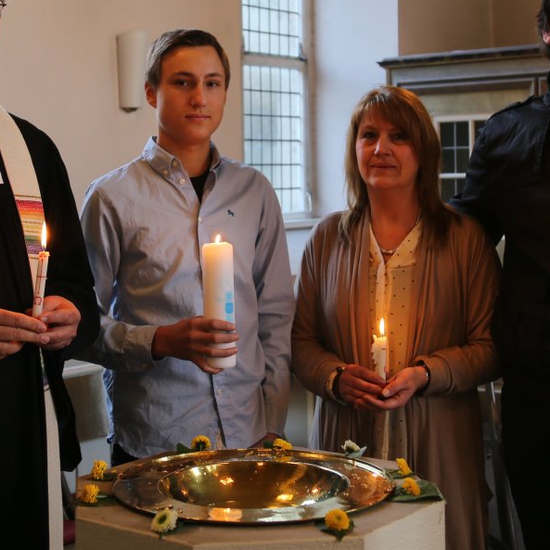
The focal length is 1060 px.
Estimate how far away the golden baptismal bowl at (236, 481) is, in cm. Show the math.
Edge pixels: (112, 493), (391, 479)
Real size: about 40.0 cm
Size in pixels = sqrt((391 - 112)^2 + (493 - 479)^2) = 279 px
Depth = focal length * real size / size in pixels = 1060 * 40.0 / 279 = 152.0 cm
